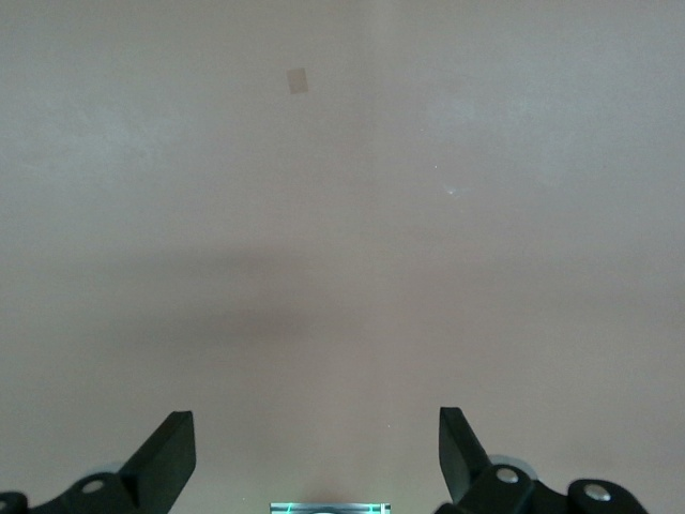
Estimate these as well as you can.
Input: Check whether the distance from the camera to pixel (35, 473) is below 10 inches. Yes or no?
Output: no
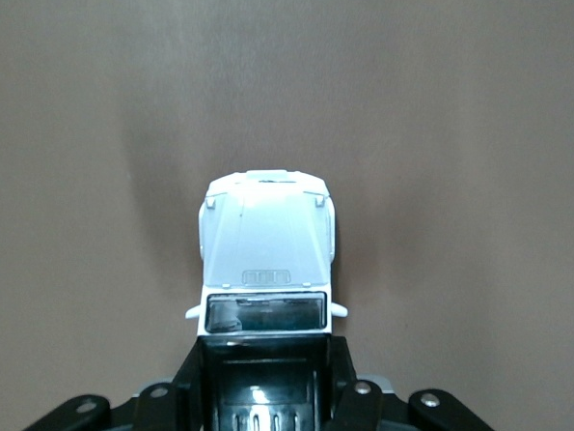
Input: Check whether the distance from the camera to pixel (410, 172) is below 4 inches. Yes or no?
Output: no
